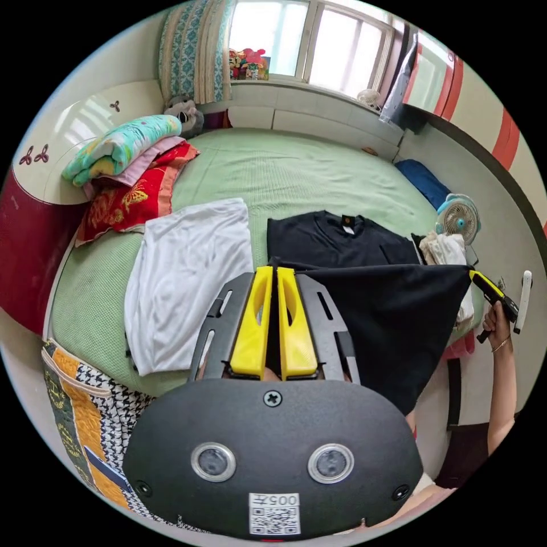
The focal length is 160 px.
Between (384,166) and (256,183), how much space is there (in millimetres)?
1283

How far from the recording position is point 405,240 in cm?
50.4

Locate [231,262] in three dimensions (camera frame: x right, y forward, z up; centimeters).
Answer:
(-9.6, 33.3, 3.0)

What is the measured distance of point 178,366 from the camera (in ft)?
0.826

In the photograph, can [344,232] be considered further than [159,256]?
Yes

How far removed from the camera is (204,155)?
2.254 feet

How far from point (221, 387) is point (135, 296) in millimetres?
340

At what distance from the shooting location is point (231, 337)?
73 mm

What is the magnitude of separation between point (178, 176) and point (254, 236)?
50.3 cm

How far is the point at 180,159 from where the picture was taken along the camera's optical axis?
1.646ft

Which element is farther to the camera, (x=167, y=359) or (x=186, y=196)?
(x=186, y=196)

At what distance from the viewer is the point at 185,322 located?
0.274 m

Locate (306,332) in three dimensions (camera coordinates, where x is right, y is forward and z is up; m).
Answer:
(0.015, 0.077, -0.028)

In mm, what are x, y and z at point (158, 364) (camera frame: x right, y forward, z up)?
(-236, 239, -176)

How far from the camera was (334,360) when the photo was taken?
6.5 cm

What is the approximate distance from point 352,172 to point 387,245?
0.596 metres

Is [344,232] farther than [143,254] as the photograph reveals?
Yes

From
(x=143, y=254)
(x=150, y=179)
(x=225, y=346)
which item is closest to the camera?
(x=225, y=346)

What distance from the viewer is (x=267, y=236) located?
41.2cm

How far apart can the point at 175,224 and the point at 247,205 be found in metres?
0.232

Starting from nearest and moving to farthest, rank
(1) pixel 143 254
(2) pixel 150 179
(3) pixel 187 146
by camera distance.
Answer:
(1) pixel 143 254 → (2) pixel 150 179 → (3) pixel 187 146

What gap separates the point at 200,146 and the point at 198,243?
3.031 feet

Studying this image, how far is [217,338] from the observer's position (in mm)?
72
